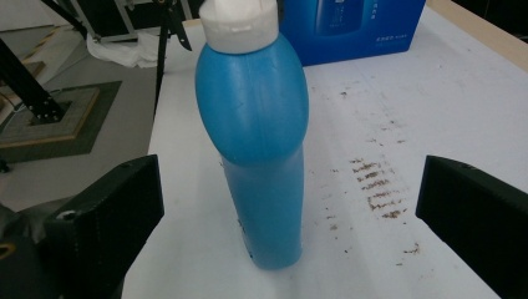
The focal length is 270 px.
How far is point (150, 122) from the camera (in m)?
1.370
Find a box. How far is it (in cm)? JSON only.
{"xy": [348, 24], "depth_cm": 37.6}
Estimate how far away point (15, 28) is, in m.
2.231
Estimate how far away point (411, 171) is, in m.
0.273
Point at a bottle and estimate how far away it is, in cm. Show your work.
Pixel: (255, 143)
Edges: (209, 135), (304, 135)
Span in pixels = 304 − 209 = 95 px
Physical span ≈ 4.1 cm
Depth = focal length × physical span / span in pixels = 270 × 4.1 / 95 = 11.7 cm
